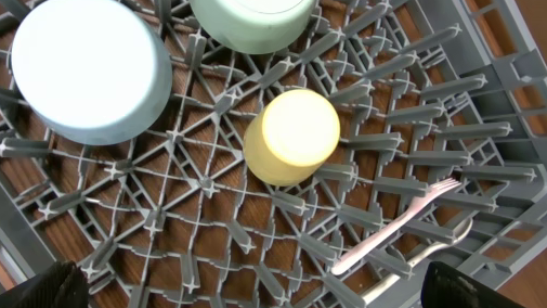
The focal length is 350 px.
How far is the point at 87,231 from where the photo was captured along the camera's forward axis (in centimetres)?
32.1

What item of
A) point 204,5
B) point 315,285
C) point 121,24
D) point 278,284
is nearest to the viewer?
point 121,24

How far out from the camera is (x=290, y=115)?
0.835 ft

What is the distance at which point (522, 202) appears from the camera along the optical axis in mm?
401

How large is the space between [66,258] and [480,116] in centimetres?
47.6

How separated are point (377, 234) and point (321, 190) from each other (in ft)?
0.244

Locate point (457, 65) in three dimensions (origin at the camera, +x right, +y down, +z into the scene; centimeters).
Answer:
(20.8, -10.0, 40.8)

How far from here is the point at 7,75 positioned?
0.307 meters

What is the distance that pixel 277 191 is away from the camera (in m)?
0.356

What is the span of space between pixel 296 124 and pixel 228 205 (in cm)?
14.3

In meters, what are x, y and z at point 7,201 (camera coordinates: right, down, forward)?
(-0.230, 0.041, 0.289)

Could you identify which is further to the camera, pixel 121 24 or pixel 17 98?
pixel 17 98

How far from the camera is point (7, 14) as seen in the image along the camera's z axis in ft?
0.972

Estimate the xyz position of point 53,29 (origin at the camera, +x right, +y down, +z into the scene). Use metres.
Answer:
(-0.153, -0.086, 0.235)

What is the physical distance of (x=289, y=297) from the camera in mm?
368

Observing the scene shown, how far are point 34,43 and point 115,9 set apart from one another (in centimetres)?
6.0

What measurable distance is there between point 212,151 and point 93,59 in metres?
0.140

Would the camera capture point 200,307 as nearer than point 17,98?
No

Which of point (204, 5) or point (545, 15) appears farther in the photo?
point (545, 15)

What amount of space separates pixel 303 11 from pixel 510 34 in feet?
0.669

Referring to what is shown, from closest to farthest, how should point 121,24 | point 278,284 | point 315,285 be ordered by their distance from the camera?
point 121,24, point 278,284, point 315,285

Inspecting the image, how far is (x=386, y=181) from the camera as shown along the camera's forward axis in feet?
1.252

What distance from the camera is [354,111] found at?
382 mm
